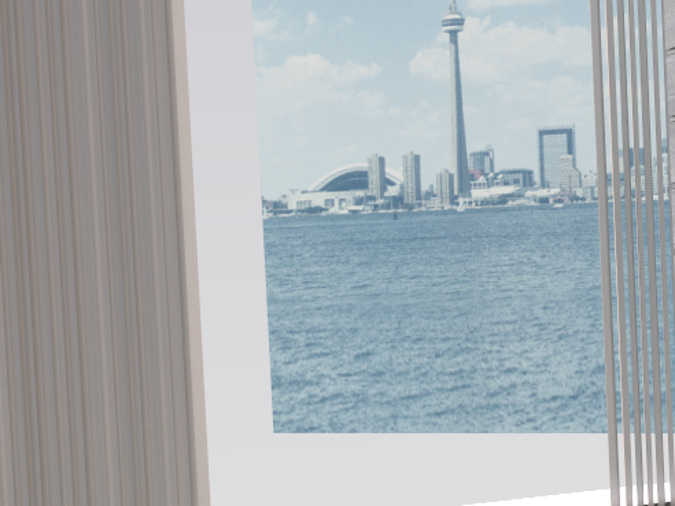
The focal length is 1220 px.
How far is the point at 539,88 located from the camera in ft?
103

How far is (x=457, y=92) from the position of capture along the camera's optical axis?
32.0m

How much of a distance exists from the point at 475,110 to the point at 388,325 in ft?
20.4

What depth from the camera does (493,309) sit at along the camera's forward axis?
31982mm

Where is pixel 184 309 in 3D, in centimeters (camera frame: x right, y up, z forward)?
(-32, -12, 256)

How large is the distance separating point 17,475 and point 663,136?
29.5m

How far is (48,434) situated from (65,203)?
470mm

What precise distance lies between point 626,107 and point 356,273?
30.4m

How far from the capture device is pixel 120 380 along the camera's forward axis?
8.32 feet

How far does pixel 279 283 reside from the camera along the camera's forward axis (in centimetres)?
3386

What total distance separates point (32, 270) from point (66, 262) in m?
0.07

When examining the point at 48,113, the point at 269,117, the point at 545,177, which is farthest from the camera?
the point at 269,117

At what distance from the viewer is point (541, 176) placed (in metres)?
31.4

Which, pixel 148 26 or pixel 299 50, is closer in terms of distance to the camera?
pixel 148 26

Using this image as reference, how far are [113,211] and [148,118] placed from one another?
0.67 ft

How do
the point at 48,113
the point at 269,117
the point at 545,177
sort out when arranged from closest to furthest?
the point at 48,113 < the point at 545,177 < the point at 269,117

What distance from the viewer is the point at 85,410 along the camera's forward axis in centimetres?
252

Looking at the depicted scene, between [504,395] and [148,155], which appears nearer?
[148,155]

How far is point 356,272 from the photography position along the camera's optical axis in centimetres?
3315

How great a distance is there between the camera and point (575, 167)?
102 ft

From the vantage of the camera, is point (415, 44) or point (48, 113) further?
point (415, 44)

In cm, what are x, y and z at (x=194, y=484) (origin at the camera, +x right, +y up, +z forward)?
(-30, -48, 257)

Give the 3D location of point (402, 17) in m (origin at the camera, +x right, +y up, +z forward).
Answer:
(1.75, 6.29, 32.41)
